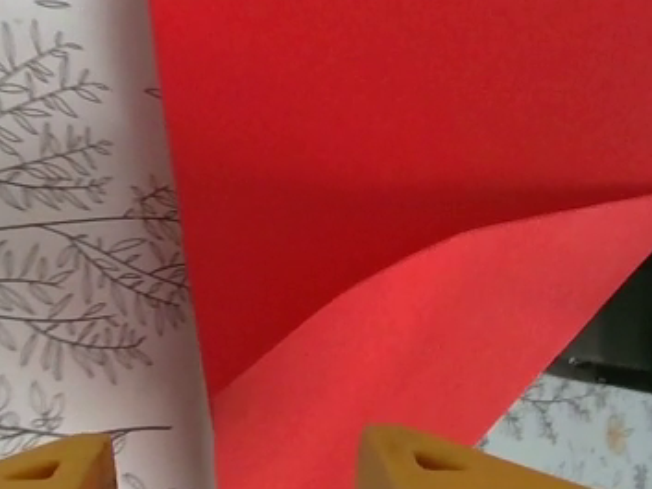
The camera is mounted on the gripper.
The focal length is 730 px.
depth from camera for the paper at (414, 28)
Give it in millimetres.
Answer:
133 mm from the camera.
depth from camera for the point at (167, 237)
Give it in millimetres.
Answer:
166 mm from the camera.
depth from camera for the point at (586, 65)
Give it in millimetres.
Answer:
132 mm from the camera.
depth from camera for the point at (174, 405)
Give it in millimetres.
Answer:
164 mm from the camera.
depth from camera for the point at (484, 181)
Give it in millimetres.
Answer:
133 mm from the camera.
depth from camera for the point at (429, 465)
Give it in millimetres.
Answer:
85 mm from the camera.
